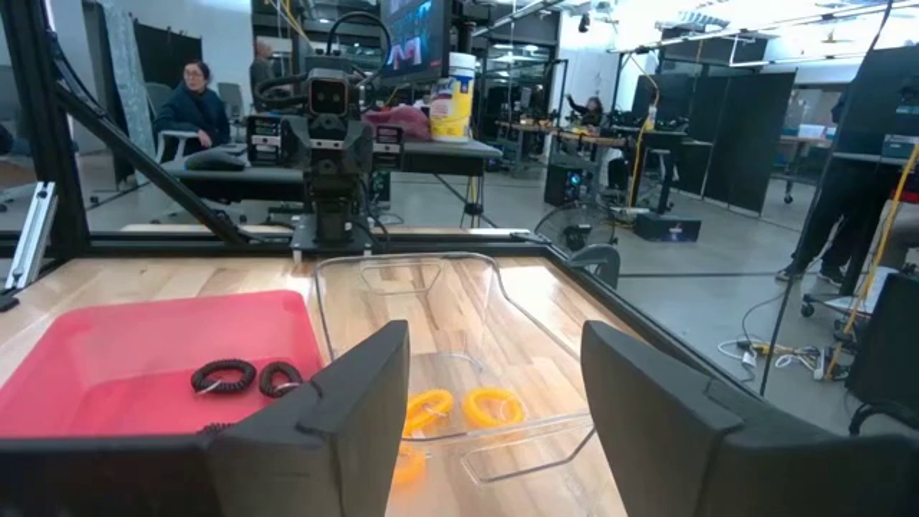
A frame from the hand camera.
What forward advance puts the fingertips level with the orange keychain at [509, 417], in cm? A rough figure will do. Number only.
22
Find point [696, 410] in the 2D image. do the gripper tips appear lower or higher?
higher
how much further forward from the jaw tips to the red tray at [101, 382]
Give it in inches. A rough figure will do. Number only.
9
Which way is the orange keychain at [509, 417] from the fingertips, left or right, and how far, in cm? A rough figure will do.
right by 3
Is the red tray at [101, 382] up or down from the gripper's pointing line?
down
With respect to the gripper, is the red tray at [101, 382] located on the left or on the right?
left
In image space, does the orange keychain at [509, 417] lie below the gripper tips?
yes
